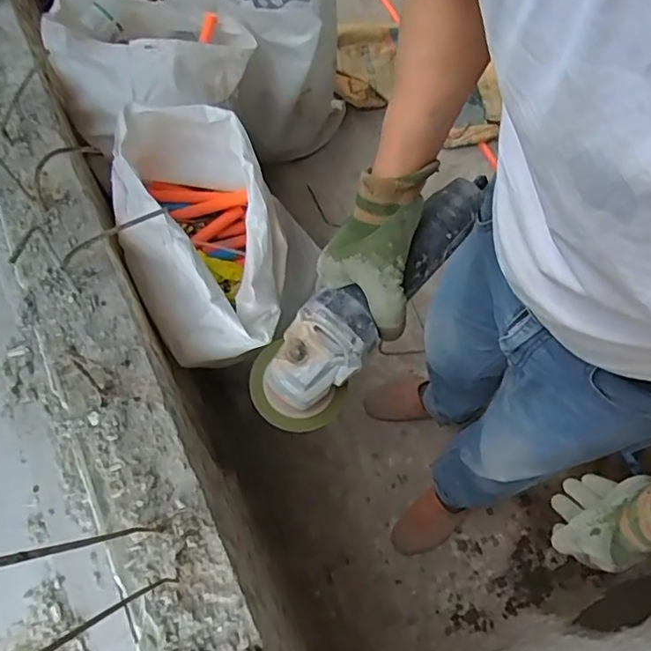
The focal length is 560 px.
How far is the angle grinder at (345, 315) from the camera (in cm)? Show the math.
Endpoints: (458, 179), (282, 430)
Real span ~ 28.2 cm
Span in the image = sqrt((458 - 282)**2 + (430 - 179)**2) = 307 px
Distance from the camera = focal length * real span / span in the image = 560 * 28.2 / 307 = 51.4 cm
